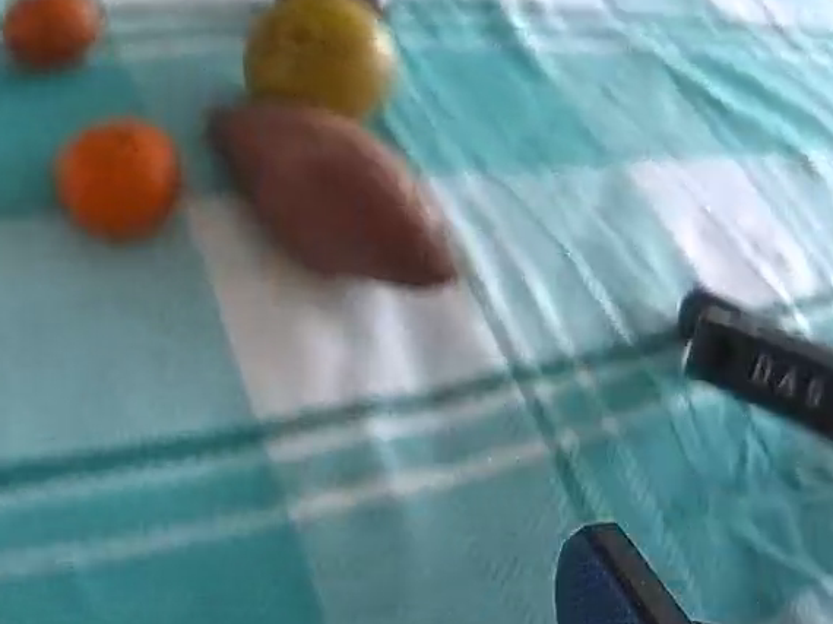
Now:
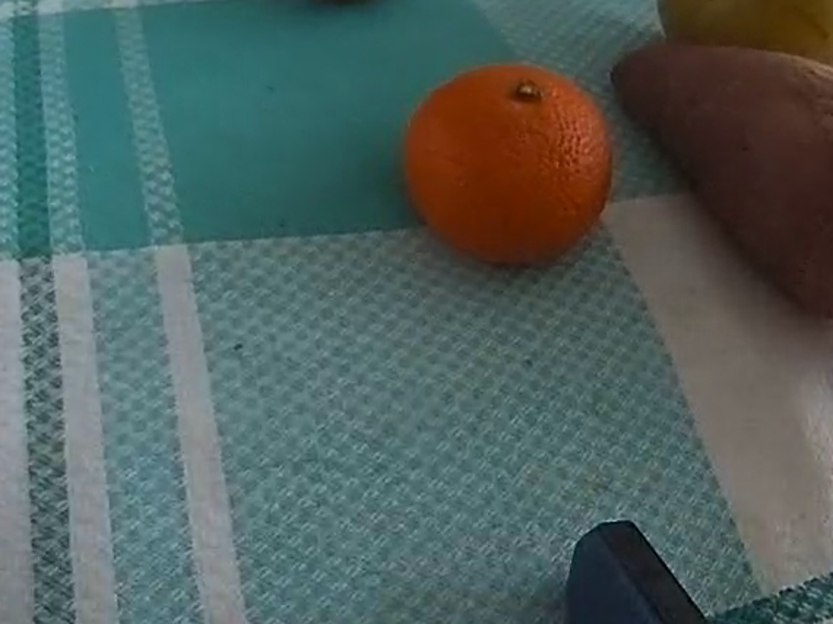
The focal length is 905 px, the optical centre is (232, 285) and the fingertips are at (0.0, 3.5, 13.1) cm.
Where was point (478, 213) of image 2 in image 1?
[93, 210]
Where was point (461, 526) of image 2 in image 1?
[77, 377]
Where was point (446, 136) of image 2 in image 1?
[78, 165]
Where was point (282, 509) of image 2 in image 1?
out of view
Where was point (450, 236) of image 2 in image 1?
[81, 221]
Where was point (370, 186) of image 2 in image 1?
[42, 192]
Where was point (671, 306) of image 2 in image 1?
[220, 262]
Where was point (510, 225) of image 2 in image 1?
[112, 217]
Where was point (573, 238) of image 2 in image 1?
[158, 223]
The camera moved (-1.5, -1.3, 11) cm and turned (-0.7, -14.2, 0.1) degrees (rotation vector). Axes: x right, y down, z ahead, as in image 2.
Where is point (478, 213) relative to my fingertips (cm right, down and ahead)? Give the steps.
Same point in image 1: (93, 210)
Lens distortion: too large to triangulate
Estimated depth ≈ 13.6 cm
Right of the camera = (x − centre x) × depth ÷ focal length = (478 − 232) × 13.6 ÷ 905 = 3.7 cm
Down from the camera = (y − centre y) × depth ÷ focal length = (213 − 285) × 13.6 ÷ 905 = -1.1 cm
Offset = (right, down, depth) − fingertips = (3.7, -1.1, 13.6) − (0.0, 3.5, 13.1) = (3.7, -4.6, 0.5) cm
Would the fingertips close on that exact spot? no
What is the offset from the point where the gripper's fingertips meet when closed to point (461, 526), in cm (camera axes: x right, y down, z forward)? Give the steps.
Same point in image 1: (77, 377)
Lens distortion: small
Without the rotation = (77, 377) rotated by (0.7, 14.2, -0.1) degrees = (303, 365)
Disparity in y = 365 − 526 = -161 px
Pixels from centre = 365 − 285 = 80 px
Depth = (focal length × move down − pixels from centre × move ahead) ÷ disparity = (905 × (-1.3) − 80 × 11) ÷ (-161) = (-1176.5 − 880) ÷ (-161) = -2056.5 ÷ (-161) = 12.8 cm
Right of the camera ≈ 3.4 cm
Down from the camera ≈ 3.6 cm
Offset = (right, down, depth) − fingertips = (3.4, 3.6, 12.8) − (0.0, 3.5, 13.1) = (3.4, 0.1, -0.3) cm
Would the fingertips close on that exact spot? maybe
